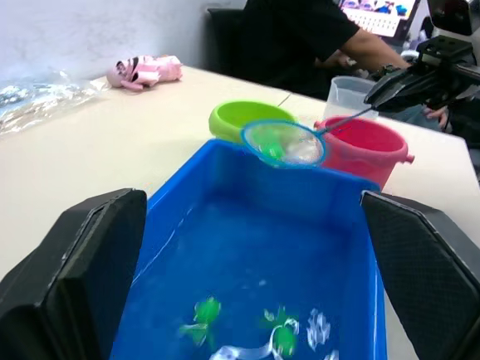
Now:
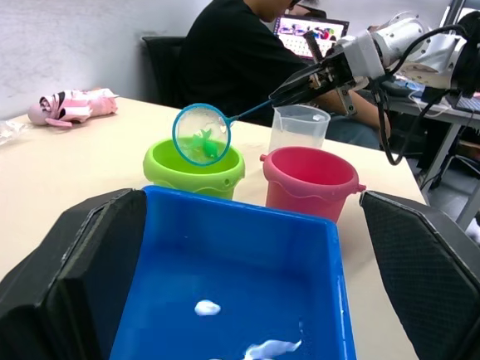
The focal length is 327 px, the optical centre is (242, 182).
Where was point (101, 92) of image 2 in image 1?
[169, 59]
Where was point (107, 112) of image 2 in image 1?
[173, 78]
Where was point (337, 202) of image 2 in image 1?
[385, 168]
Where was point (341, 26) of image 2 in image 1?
[413, 1]
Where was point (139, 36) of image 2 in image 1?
[205, 8]
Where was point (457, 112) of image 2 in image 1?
out of view
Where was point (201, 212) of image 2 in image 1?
[256, 166]
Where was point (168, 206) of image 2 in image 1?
[228, 159]
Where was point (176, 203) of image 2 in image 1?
[235, 156]
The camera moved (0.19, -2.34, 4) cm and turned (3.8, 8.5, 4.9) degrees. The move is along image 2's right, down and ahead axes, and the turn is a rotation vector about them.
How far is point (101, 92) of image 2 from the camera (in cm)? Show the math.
Same point in image 1: (169, 59)
Lens distortion: small
Corrected for the turn = (169, 59) rotated by (-3.8, -8.5, -4.9) degrees = (108, 87)
Shift in x = 108 − 101 = 7 px, too small to triangulate
Depth by eye ≈ 71.6 cm
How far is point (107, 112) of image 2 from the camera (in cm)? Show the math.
Same point in image 1: (173, 78)
Lens distortion: small
Corrected for the turn = (173, 78) rotated by (-3.8, -8.5, -4.9) degrees = (114, 106)
Shift in x = 114 − 107 = 7 px, too small to triangulate
Depth by eye ≈ 73.0 cm
